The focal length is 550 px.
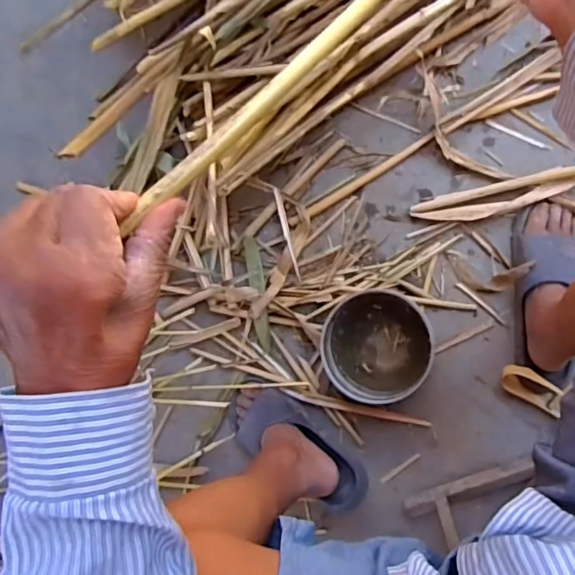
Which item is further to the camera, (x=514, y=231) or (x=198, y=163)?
(x=514, y=231)

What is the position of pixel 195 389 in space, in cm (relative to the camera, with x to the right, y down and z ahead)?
(-14.3, 16.7, 91.4)

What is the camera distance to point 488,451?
2.548 feet

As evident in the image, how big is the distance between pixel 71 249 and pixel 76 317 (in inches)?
1.28

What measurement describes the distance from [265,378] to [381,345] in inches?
7.59

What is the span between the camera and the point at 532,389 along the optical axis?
0.746m

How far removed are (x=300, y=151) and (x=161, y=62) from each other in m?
0.215

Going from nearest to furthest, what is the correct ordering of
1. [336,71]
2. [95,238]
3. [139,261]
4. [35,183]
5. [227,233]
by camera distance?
[95,238]
[139,261]
[336,71]
[227,233]
[35,183]

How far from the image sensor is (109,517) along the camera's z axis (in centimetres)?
30.9

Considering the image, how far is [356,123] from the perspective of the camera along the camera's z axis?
85.1 cm

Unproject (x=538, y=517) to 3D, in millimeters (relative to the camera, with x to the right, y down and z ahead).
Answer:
(197, 182, 396)

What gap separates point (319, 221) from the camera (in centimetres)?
87.1

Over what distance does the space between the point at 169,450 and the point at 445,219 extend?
590 millimetres

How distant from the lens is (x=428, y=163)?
2.701 ft

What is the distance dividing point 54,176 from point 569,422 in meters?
0.869

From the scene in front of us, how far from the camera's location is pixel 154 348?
96.5 cm

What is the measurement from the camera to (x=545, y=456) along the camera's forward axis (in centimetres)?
47.1

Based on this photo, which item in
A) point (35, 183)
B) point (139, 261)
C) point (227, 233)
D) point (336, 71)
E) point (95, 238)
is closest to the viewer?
point (95, 238)

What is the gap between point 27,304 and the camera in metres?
0.288

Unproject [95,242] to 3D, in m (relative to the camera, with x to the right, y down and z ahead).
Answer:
(-0.089, -0.020, 0.288)

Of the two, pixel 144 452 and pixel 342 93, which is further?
pixel 342 93

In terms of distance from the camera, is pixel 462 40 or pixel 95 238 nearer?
pixel 95 238

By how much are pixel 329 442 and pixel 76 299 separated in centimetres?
59.8
